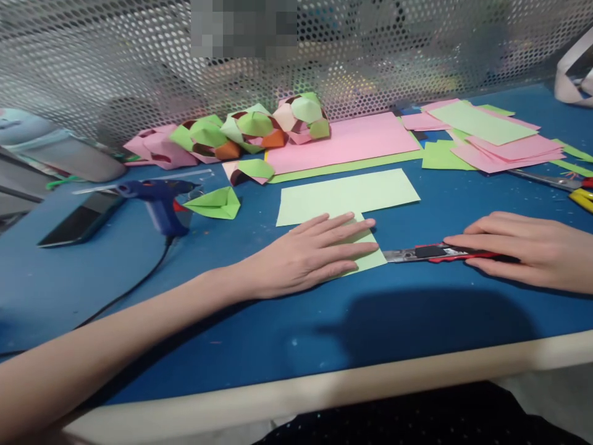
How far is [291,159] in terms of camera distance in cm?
42.1

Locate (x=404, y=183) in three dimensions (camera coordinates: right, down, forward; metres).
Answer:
(0.158, -0.080, 0.263)

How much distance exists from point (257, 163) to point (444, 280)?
36.9 centimetres

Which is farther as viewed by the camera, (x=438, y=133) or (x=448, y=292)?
(x=438, y=133)

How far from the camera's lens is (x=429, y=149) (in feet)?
0.97

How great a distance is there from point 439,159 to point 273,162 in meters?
0.32

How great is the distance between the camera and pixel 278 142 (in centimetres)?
45.6

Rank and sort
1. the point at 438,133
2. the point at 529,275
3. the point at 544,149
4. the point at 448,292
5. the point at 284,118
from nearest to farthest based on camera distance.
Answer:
the point at 529,275 → the point at 448,292 → the point at 544,149 → the point at 438,133 → the point at 284,118

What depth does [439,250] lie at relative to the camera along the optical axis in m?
0.17

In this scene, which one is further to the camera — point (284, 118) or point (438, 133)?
point (284, 118)

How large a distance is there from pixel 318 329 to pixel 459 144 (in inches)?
16.59

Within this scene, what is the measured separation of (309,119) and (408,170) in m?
0.23

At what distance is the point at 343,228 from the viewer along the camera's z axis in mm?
214

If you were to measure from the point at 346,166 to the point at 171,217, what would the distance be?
0.951 ft

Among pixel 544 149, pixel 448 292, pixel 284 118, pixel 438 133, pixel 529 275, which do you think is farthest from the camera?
pixel 284 118

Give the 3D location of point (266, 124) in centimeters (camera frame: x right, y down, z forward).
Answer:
(-4.9, -24.5, 41.5)

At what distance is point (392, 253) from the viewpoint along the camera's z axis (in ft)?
0.68

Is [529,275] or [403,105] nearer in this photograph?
[529,275]

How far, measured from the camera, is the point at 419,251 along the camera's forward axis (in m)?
0.18

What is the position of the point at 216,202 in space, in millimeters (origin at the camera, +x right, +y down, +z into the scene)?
(-117, -43, 384)

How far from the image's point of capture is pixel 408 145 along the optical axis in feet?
1.05

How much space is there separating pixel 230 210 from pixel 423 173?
32.5 centimetres

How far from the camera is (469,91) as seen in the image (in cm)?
34.7
